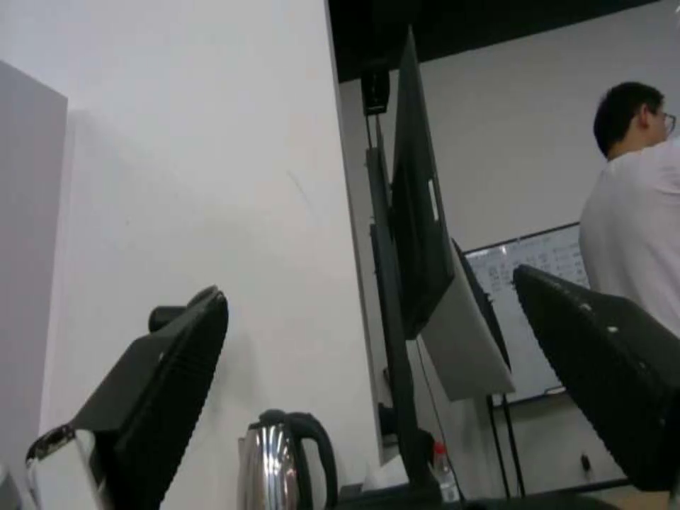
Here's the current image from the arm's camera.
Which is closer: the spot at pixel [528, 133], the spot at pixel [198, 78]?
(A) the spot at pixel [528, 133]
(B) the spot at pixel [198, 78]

B

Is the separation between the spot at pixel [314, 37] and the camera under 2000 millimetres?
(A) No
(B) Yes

B

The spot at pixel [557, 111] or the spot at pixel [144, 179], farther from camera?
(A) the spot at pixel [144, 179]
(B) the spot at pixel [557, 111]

B

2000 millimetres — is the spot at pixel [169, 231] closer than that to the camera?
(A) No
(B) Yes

B

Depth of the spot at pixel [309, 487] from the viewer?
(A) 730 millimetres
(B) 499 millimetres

A

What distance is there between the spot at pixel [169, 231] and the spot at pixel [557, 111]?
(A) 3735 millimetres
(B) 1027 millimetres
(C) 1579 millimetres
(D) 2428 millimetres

A

